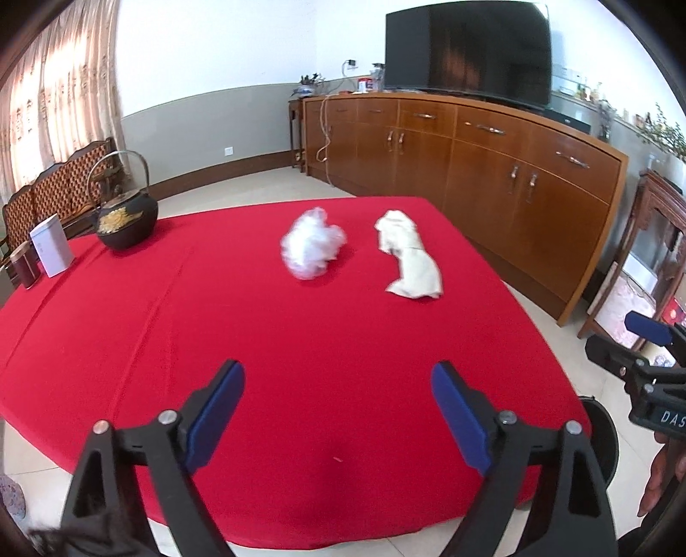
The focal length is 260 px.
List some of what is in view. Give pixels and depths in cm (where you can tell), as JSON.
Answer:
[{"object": "white box", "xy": [51, 251]}, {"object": "TV", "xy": [467, 51]}, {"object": "crumpled beige paper wad", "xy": [409, 259], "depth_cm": 27.9}, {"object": "red tablecloth", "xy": [257, 342], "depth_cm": 22.7}, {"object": "long wooden sideboard", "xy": [492, 171], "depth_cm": 88.3}, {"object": "crumpled white plastic bag", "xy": [312, 248], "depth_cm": 28.1}]

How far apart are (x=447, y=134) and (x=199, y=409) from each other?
132.9 centimetres

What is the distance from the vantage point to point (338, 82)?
1841 millimetres

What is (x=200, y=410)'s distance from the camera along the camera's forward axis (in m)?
0.071

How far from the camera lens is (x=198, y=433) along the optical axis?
0.065 m

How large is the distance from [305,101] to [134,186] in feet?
5.872

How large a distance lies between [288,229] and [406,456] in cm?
35.1

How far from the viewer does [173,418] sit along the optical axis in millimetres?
65

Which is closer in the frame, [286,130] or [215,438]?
[215,438]

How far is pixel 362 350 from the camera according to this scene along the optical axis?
0.221 metres

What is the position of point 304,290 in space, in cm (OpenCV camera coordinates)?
(-3.4, -0.2, 28.4)

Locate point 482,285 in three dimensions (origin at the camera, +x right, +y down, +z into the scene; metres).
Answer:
(0.179, -0.008, 0.286)

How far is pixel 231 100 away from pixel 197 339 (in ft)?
8.686

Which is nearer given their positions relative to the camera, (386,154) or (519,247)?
(519,247)

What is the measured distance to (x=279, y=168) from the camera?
2571 mm

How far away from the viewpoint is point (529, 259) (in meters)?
0.886

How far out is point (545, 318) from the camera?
33.73 inches

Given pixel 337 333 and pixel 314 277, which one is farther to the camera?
pixel 314 277
